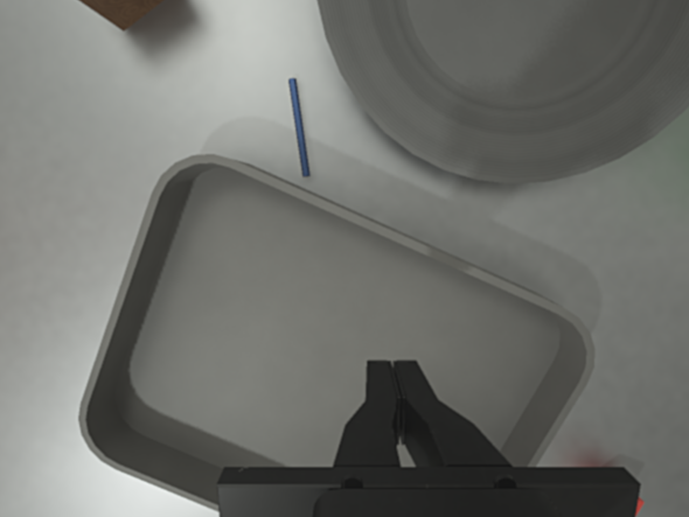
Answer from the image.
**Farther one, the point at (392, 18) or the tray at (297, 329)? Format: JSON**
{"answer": "tray at (297, 329)"}

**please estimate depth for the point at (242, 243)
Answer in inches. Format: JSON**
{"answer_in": 8.6}

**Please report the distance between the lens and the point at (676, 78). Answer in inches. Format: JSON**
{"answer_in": 7.2}

